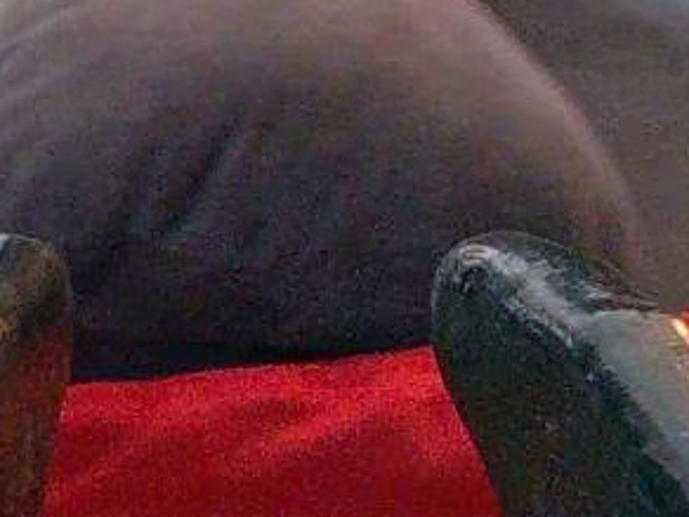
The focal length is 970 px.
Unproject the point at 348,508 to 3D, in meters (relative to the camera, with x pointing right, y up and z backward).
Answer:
(0.000, -0.073, -0.286)

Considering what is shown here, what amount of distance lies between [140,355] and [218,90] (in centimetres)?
9.0

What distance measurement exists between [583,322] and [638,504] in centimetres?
1.6

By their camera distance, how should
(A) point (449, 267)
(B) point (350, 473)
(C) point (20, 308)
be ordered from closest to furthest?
(C) point (20, 308) → (A) point (449, 267) → (B) point (350, 473)

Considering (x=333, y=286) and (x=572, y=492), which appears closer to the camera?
(x=572, y=492)

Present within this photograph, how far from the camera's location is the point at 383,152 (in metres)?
0.30

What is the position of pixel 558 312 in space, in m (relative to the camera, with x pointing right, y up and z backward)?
(0.017, -0.004, -0.083)

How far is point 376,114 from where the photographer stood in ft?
1.00

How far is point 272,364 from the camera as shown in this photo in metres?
0.32

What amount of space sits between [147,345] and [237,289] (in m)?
0.04

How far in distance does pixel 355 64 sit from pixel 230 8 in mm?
47

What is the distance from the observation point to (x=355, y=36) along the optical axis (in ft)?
1.04

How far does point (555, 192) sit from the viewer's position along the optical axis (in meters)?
0.33

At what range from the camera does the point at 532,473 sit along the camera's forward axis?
8.7cm

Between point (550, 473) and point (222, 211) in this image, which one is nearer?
point (550, 473)

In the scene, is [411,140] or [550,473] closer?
[550,473]

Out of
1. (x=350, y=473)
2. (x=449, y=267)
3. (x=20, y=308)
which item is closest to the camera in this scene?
(x=20, y=308)

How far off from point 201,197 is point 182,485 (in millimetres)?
85

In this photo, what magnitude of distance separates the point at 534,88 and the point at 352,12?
71 mm

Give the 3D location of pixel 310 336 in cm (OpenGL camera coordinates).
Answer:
(-1.2, -2.5, -31.1)

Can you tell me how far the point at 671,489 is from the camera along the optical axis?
65 mm

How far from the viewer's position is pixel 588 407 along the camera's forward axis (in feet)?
0.24

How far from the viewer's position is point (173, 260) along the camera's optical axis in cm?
29.1
